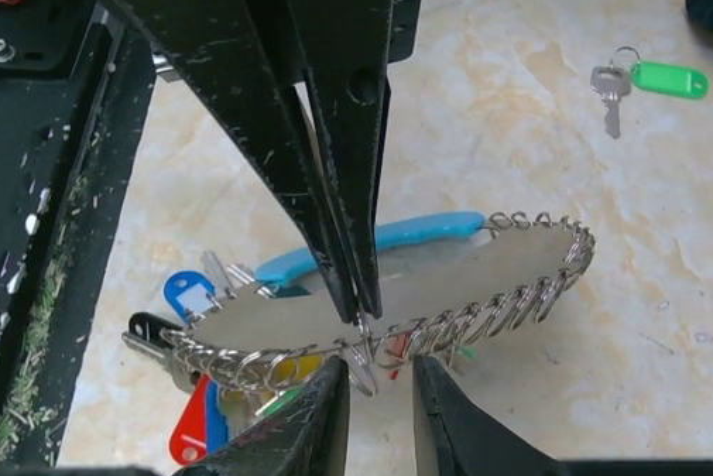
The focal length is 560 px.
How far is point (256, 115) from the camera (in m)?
0.120
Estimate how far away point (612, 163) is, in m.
0.320
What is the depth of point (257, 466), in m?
0.077
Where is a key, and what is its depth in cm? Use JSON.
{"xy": [610, 84], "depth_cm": 34.1}
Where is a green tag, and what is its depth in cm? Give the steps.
Pixel: (675, 81)
Edges: (630, 72), (707, 87)
Span in the image = sqrt((707 - 630)^2 + (87 - 72)^2) = 78 px
Actual span: about 4.9 cm
Depth = focal length * actual span / span in the image = 560 * 4.9 / 78 = 35.2 cm
